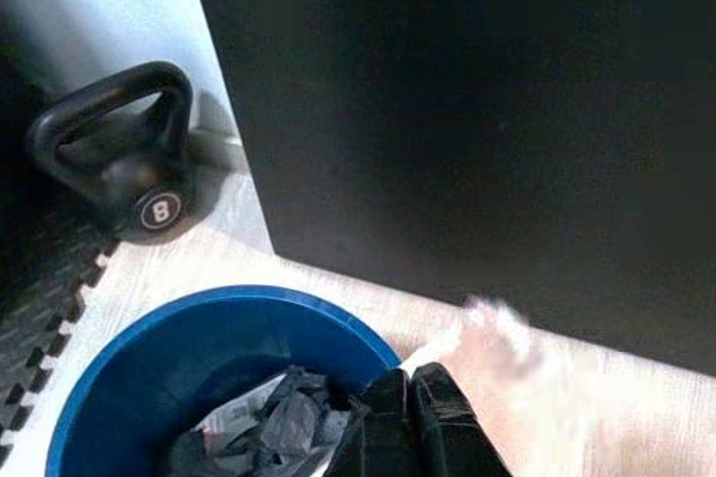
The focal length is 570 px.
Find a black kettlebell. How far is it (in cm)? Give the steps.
Location: (121, 159)
Edge pixels: (81, 90), (192, 200)
Apparent size = sqrt((192 - 81)^2 + (200 - 90)^2) = 156 px
Real size ≈ 21.6 cm
Depth = focal length * real size / apparent size = 570 * 21.6 / 156 = 78.9 cm
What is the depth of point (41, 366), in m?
0.775
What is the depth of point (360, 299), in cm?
79.0
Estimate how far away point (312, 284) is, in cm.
80.7
